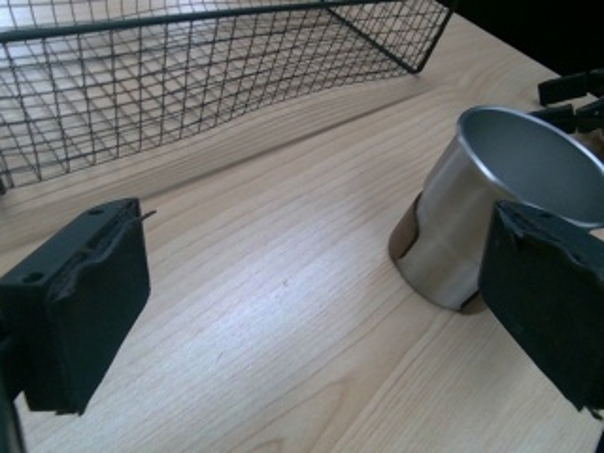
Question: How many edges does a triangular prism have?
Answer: A triangular prism has nine edges.

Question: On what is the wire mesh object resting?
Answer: It is resting on the light wood-grain surface.

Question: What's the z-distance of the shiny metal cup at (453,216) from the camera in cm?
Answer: 18.7

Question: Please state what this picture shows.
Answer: The picture shows a close view of a light wood-grain surface with a metal cup, a dark wire mesh structure and the dark fingers of a gripper.

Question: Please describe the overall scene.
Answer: A camera looks down at a pale wood-grain surface, with two dark gripper fingers visible at the left and right edges. A shiny metal cup stands on the right, partly hidden by one of the fingers, and a dark wire mesh structure extends across the top. Some dark objects are partly visible at the far right, and the upper right corner is black.

